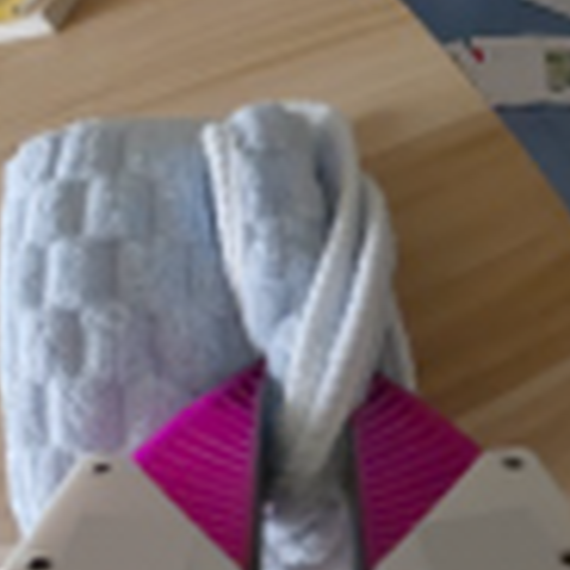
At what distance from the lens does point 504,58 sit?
3.899 feet

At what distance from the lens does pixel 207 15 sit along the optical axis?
0.354m

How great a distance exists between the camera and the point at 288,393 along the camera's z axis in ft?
0.442

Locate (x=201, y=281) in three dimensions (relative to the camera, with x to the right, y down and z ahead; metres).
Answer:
(-0.025, 0.000, 0.160)

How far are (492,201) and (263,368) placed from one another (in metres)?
0.161

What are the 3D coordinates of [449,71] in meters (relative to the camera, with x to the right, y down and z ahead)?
(0.098, -0.122, 0.290)

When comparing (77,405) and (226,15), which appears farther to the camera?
(226,15)

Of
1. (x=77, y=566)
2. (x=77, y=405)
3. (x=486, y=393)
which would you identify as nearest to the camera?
(x=77, y=566)

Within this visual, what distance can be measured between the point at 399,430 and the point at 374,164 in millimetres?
181

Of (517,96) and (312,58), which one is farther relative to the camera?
(517,96)

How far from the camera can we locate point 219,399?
0.136m

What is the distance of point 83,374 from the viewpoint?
0.145 metres

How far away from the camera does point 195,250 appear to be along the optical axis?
0.164 meters

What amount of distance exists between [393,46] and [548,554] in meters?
0.303

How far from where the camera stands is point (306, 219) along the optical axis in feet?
0.498

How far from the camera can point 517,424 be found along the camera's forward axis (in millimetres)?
205

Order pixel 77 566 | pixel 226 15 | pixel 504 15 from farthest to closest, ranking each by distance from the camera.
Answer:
pixel 504 15 → pixel 226 15 → pixel 77 566

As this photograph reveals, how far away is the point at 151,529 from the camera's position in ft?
0.291

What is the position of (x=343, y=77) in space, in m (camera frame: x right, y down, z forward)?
(0.035, -0.122, 0.304)

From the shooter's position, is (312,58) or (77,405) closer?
(77,405)

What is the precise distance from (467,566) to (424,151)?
0.753ft

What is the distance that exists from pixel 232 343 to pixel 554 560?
10.6cm

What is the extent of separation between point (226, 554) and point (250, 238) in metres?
0.089
